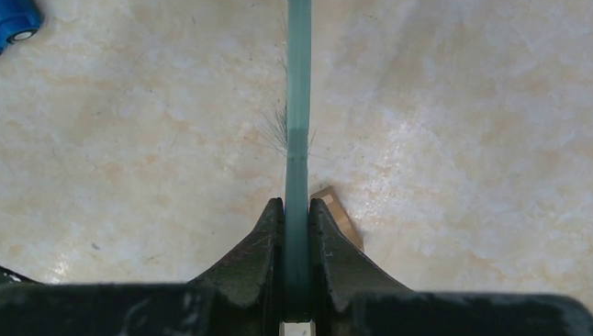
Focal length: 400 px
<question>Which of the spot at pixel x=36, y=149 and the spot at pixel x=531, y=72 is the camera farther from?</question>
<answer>spot at pixel x=36, y=149</answer>
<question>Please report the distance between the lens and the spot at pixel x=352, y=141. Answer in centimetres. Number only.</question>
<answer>40.0</answer>
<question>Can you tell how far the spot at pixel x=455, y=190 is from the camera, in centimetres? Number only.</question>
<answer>40.2</answer>
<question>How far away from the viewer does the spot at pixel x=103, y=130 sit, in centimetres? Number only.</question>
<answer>42.7</answer>
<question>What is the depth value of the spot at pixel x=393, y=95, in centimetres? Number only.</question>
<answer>38.2</answer>
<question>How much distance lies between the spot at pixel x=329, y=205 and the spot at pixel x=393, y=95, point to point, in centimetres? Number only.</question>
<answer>12.6</answer>
